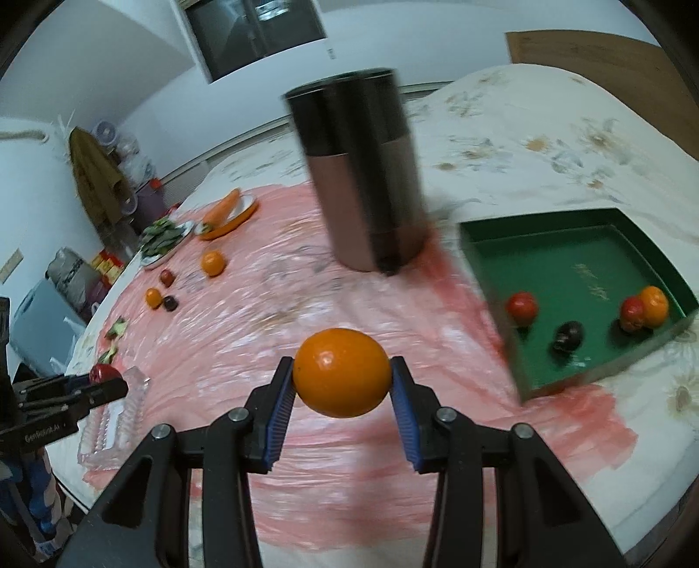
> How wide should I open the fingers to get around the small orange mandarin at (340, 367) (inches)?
1.6in
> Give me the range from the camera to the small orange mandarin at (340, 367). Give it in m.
0.098m
